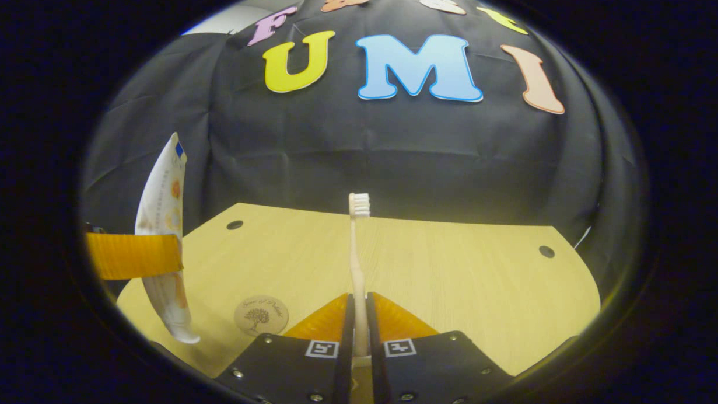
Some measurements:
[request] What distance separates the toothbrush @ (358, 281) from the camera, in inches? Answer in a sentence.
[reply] In camera coordinates, the toothbrush @ (358, 281) has a depth of 5.4 inches.
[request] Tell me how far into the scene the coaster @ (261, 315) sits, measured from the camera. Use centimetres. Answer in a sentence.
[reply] From where the picture was taken, the coaster @ (261, 315) is about 20.4 centimetres away.
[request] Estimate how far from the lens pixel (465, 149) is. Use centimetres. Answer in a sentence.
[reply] Pixel (465, 149) has a depth from the camera of 45.5 centimetres.
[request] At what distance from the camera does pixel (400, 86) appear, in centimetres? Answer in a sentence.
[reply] Pixel (400, 86) is at a depth of 45.7 centimetres.
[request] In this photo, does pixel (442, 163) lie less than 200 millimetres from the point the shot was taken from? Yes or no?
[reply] no
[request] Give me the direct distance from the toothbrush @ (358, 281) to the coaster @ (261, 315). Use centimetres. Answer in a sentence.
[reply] The straight-line distance between the toothbrush @ (358, 281) and the coaster @ (261, 315) is 20.0 centimetres.
